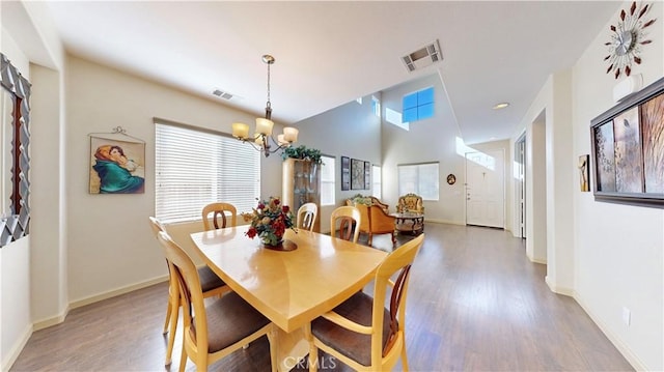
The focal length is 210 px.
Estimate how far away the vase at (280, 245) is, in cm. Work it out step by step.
Endpoints: (265, 248), (296, 244)
True span: about 25.6 cm
Span in the image = sqrt((296 - 265)^2 + (248 - 244)^2) = 31 px
Distance = focal length * true span / span in the image = 210 * 25.6 / 31 = 173.4 cm
